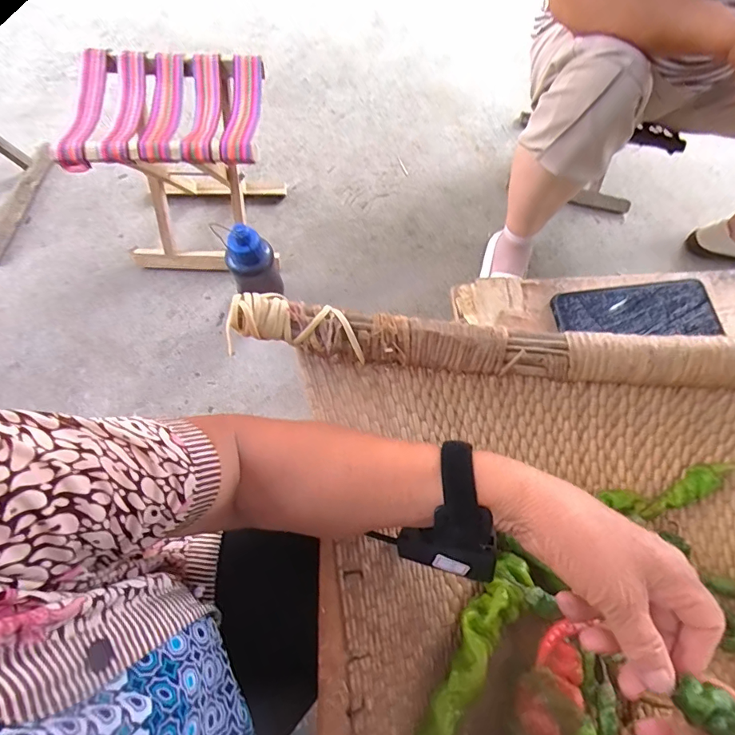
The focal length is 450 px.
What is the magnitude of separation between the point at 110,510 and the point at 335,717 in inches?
8.65

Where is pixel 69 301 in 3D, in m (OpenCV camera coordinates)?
(-0.573, -0.127, 0.874)

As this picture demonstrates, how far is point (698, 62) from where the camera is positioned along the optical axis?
0.730m

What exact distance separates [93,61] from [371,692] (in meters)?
0.838

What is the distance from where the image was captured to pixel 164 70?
67.3cm

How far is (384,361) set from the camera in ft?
1.233

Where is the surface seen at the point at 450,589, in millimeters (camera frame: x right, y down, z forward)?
(66, 176, 361)

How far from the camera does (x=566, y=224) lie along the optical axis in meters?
1.061

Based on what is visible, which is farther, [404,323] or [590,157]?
[590,157]

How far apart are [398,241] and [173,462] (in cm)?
82.4

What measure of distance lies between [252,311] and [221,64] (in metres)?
0.579

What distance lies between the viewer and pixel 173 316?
896 millimetres

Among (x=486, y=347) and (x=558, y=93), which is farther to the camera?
(x=558, y=93)

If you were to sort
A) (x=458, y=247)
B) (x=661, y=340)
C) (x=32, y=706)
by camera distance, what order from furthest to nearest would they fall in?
(x=458, y=247) > (x=661, y=340) > (x=32, y=706)

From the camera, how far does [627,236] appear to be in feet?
3.488

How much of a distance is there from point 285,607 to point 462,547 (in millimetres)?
425

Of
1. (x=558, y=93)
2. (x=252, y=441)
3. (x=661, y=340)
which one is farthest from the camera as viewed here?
(x=558, y=93)

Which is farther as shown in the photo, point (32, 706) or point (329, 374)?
point (329, 374)

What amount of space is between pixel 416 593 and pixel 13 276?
973 millimetres

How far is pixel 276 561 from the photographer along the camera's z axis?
2.096 ft

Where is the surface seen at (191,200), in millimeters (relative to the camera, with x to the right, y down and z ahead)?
(-366, -347, 941)

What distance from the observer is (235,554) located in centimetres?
63.2

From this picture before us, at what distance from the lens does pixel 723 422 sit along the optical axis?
0.389 m
